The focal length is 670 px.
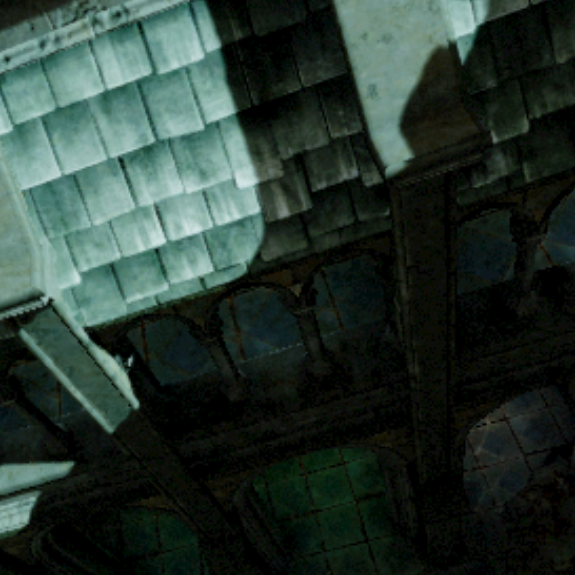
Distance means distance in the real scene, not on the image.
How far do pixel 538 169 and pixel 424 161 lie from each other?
1399 mm

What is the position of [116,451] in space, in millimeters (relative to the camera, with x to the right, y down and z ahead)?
(-1987, 1909, 7434)

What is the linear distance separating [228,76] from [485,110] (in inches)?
77.5

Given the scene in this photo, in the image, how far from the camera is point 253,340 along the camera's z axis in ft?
30.3

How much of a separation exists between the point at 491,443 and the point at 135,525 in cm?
725

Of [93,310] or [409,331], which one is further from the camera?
[409,331]

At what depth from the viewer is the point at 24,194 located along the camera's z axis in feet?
17.7

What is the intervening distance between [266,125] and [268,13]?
790 millimetres

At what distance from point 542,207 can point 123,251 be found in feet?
12.1

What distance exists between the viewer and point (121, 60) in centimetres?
528

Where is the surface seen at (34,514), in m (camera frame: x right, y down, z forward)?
(-3.27, 2.94, 8.09)

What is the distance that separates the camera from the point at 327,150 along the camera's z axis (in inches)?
216

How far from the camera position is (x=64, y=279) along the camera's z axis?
5.53 metres

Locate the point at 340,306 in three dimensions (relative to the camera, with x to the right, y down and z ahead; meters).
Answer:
(0.66, 0.30, 9.32)

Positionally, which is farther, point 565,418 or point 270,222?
point 565,418

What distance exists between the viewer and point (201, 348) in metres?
9.32

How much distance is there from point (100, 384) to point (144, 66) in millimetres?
2844

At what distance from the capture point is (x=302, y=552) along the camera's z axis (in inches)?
489

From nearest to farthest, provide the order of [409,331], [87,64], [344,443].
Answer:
[87,64] < [409,331] < [344,443]

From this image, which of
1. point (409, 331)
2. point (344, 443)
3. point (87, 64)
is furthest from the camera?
point (344, 443)

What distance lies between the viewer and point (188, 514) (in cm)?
881

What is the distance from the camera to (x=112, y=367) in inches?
250

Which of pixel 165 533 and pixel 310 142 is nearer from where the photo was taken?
pixel 310 142
